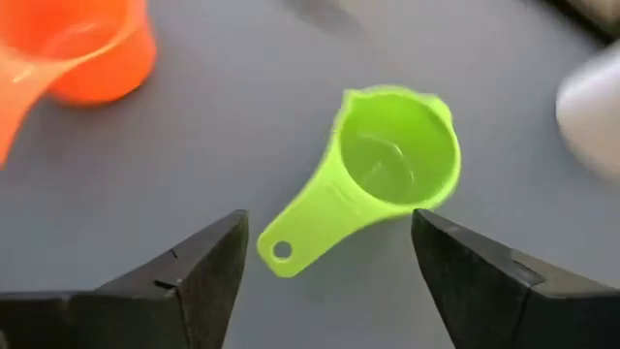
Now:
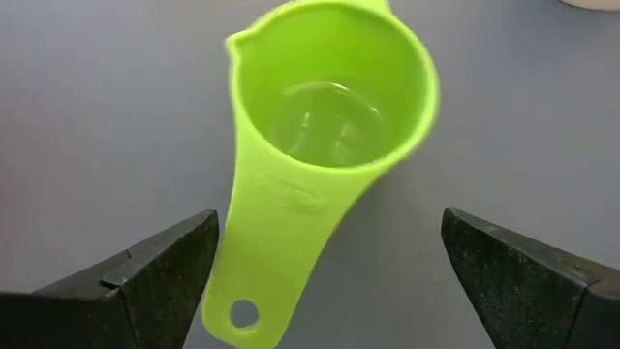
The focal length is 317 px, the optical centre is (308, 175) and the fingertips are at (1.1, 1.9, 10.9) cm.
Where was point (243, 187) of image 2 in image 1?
[319, 182]
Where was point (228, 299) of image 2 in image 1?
[275, 238]
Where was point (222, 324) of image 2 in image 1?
[268, 252]
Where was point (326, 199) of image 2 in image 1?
[360, 212]
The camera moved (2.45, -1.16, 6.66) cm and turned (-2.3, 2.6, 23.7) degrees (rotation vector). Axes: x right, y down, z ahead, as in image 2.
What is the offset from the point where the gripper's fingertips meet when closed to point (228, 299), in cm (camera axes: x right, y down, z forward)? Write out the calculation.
Match in image 1: (275, 238)
Lens distortion: small
With the camera's turn undone = (275, 238) rotated by (2.3, -2.6, -23.7) degrees = (287, 236)
Disparity in y = 236 - 299 = -63 px
Pixels from centre = 236 - 175 = 61 px
Depth = (focal length · move down - pixels from centre · move ahead) / disparity = (317 · (-1.16) - 61 · 6.66) / (-63) = (-367.72 - 406.26) / (-63) = -773.98 / (-63) = 12.3 cm
Right of the camera = (x - centre x) · depth / focal length = (228 - 308) · 12.3 / 317 = -3.1 cm
Down from the camera = (y - centre y) · depth / focal length = (299 - 175) · 12.3 / 317 = 4.8 cm
From the fingertips = (right, down, depth) - fingertips = (-3.1, 4.8, 12.3) - (1.1, 1.9, 10.9) = (-4.2, 2.9, 1.4) cm
Between the fingers? no
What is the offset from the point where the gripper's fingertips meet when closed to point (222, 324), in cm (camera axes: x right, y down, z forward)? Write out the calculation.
Match in image 1: (268, 252)
Lens distortion: small
With the camera's turn undone = (268, 252) rotated by (2.3, -2.6, -23.7) degrees = (286, 252)
Disparity in y = 252 - 324 = -72 px
Pixels from centre = 252 - 175 = 77 px
Depth = (focal length · move down - pixels from centre · move ahead) / disparity = (317 · (-1.16) - 77 · 6.66) / (-72) = (-367.72 - 512.82) / (-72) = -880.54 / (-72) = 12.2 cm
Right of the camera = (x - centre x) · depth / focal length = (222 - 308) · 12.2 / 317 = -3.3 cm
Down from the camera = (y - centre y) · depth / focal length = (324 - 175) · 12.2 / 317 = 5.7 cm
From the fingertips = (right, down, depth) - fingertips = (-3.3, 5.7, 12.2) - (1.1, 1.9, 10.9) = (-4.4, 3.8, 1.3) cm
Between the fingers? no
